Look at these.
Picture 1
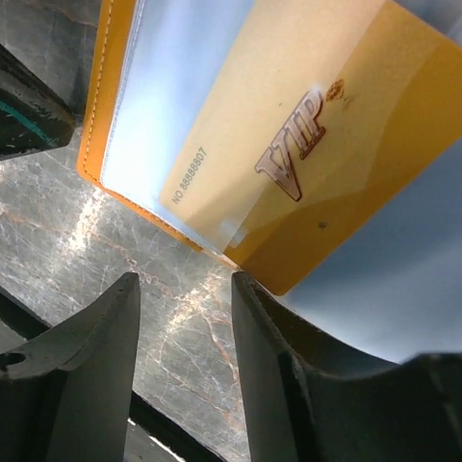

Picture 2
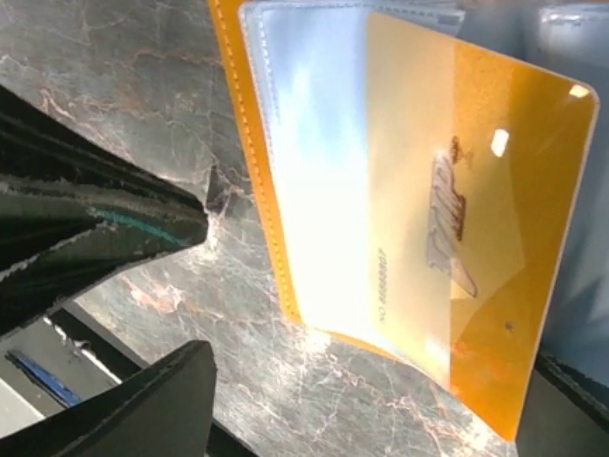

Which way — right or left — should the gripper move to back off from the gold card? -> left
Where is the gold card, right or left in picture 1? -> right
